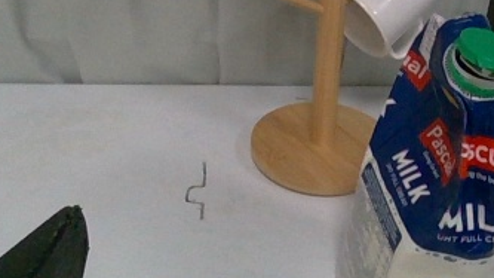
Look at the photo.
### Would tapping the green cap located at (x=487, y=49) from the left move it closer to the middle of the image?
no

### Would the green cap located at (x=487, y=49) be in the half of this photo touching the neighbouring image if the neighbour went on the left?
no

